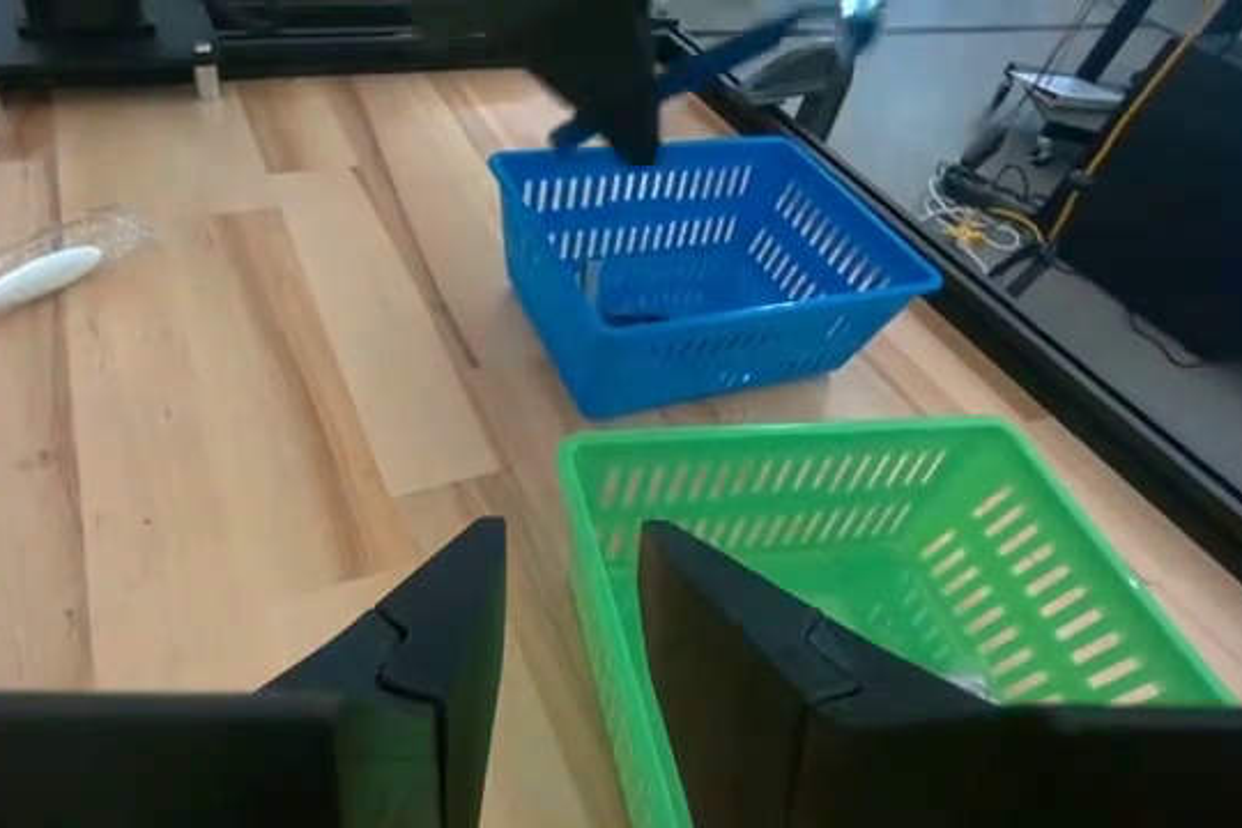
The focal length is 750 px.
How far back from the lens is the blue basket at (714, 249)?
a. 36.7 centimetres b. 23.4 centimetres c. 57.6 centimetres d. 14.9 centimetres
a.
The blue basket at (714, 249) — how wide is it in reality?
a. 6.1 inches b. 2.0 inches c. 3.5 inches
a.
